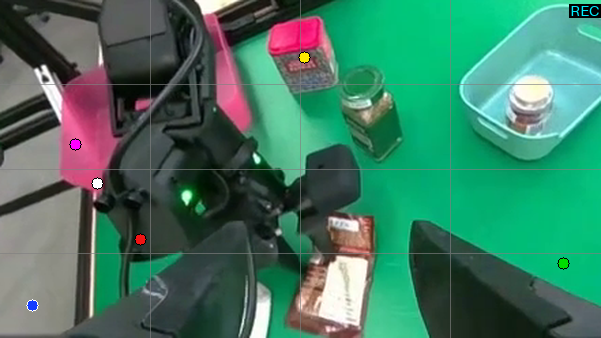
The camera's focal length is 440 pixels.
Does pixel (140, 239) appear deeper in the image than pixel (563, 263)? no
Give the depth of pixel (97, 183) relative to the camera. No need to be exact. 22 in
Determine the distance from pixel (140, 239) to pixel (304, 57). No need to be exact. 12 in
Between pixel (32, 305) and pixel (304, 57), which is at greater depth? pixel (32, 305)
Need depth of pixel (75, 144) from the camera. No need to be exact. 24 in
